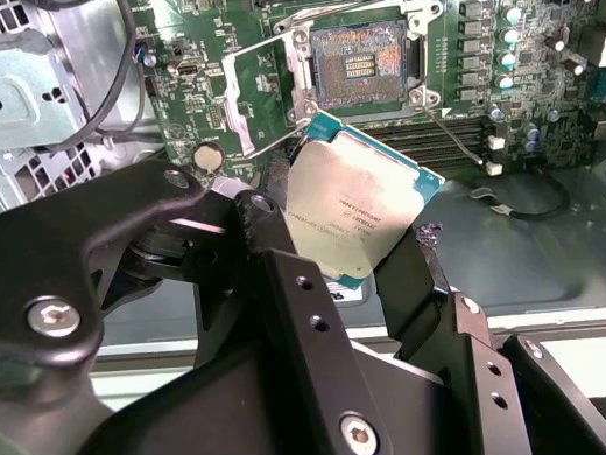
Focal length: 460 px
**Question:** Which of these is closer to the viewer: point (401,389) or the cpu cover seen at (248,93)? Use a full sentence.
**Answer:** From the camera's viewpoint, the closer of point (401,389) and the cpu cover seen at (248,93) is point (401,389).

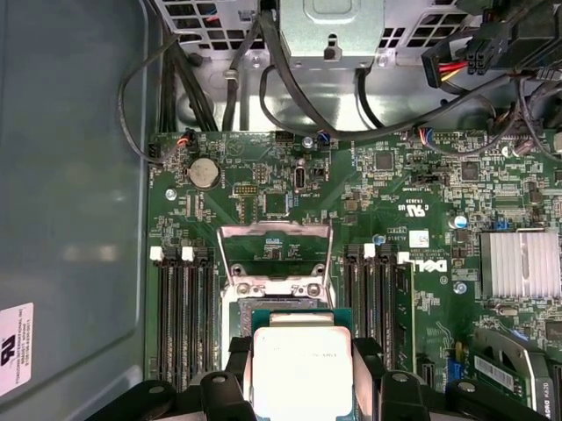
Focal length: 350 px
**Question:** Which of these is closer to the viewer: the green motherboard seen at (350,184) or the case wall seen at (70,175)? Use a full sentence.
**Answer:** From the camera's viewpoint, the closer of the green motherboard seen at (350,184) and the case wall seen at (70,175) is the case wall.

